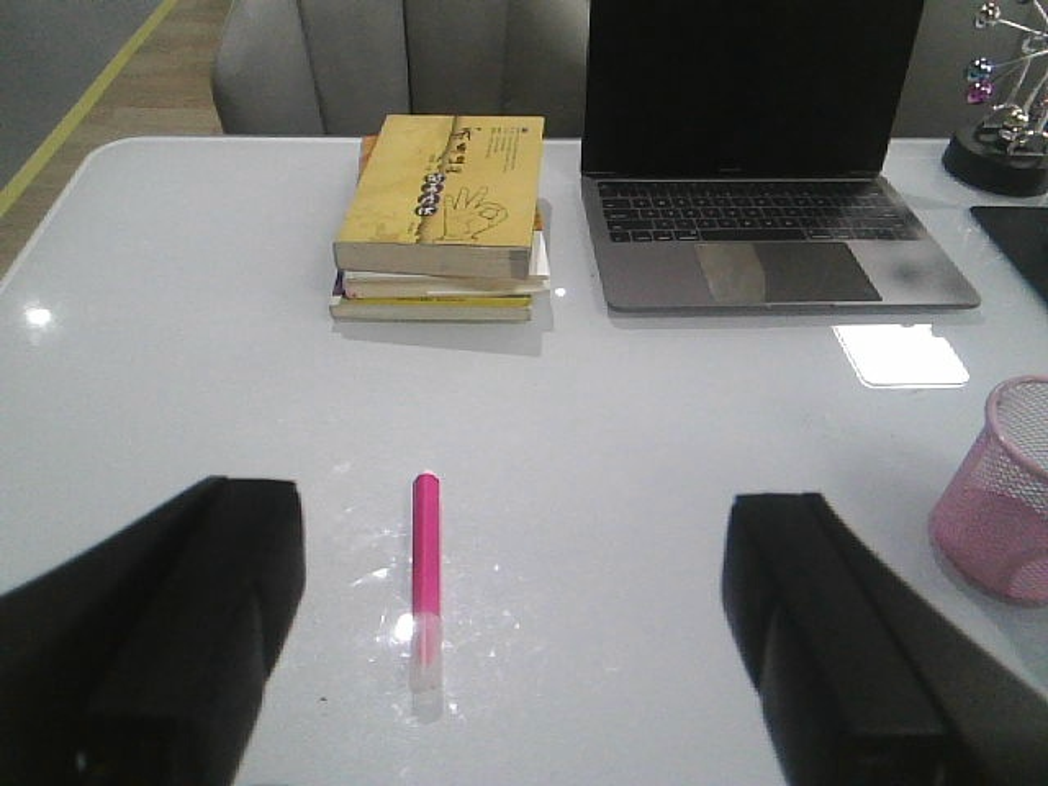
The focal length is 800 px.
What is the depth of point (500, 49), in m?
1.057
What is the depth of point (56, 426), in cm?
52.5
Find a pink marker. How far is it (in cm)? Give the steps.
Location: (428, 637)
Opposite edges: (425, 474), (425, 690)
Apparent span = 690 - 474 = 216 px
Real span ≈ 12.4 cm
Depth = focal length × real span / apparent span = 800 × 12.4 / 216 = 45.9 cm
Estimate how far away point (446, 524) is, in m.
0.479
